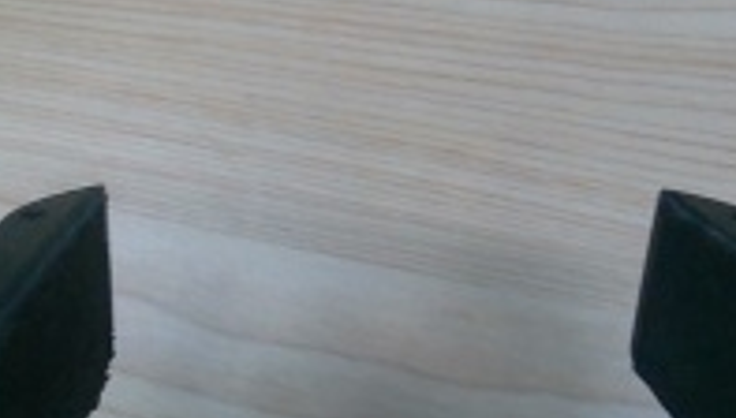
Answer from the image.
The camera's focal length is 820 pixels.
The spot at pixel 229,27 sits 18.3 centimetres from the camera.
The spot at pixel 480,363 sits 14.1 centimetres from the camera.
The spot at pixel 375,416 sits 13.6 centimetres from the camera.
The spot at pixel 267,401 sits 13.7 centimetres from the camera.
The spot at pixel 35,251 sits 8.0 centimetres from the camera.
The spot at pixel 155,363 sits 14.0 centimetres from the camera.
